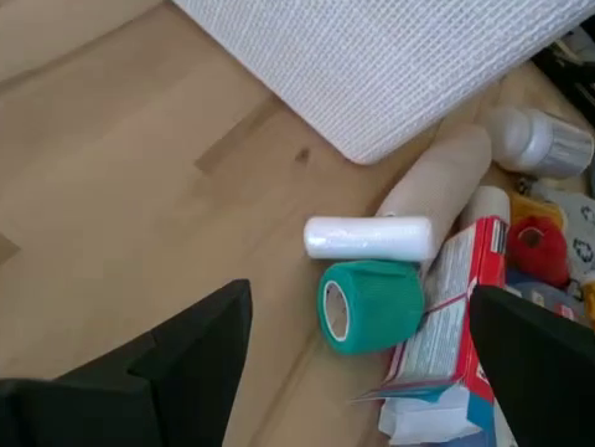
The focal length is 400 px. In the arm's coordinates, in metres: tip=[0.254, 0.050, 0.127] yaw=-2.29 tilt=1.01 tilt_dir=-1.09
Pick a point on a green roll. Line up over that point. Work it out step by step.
Green roll: at (372, 308)
Going straight down, the gripper lands at: (218, 380)
Offset right in the image ≈ 0.066 m
Offset up in the image ≈ 0.037 m
Image right, in the arm's axes = (cos(yaw), sin(yaw)) = (cos(-2.29), sin(-2.29)) = (-0.659, -0.752)
Image up, in the arm's axes = (-sin(yaw), cos(yaw)) = (0.752, -0.659)
Move = offset right · image right + offset up · image up = 0.066 · (-0.659, -0.752) + 0.037 · (0.752, -0.659) = (-0.016, -0.074) m
Target = tip + move = (0.254, 0.050) + (-0.016, -0.074) = (0.238, -0.024) m
Distance to move = √((-0.016)² + (-0.074)²) = 0.076 m
Lined up before the move (within 0.02 m)? 0.076 ≥ 0.02, so no
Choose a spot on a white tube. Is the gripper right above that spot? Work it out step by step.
White tube: at (367, 236)
Going straight down, the gripper lands at: (218, 380)
Offset right in the image ≈ 0.062 m
Offset up in the image ≈ 0.078 m
Image right, in the arm's axes = (cos(yaw), sin(yaw)) = (cos(-2.29), sin(-2.29)) = (-0.659, -0.752)
Image up, in the arm's axes = (-sin(yaw), cos(yaw)) = (0.752, -0.659)
Move = offset right · image right + offset up · image up = 0.062 · (-0.659, -0.752) + 0.078 · (0.752, -0.659) = (0.018, -0.098) m
Target = tip + move = (0.254, 0.050) + (0.018, -0.098) = (0.272, -0.048) m
Distance to move = √(0.018² + (-0.098)²) = 0.100 m
Lined up (within 0.02 m)? 0.100 ≥ 0.02, so no
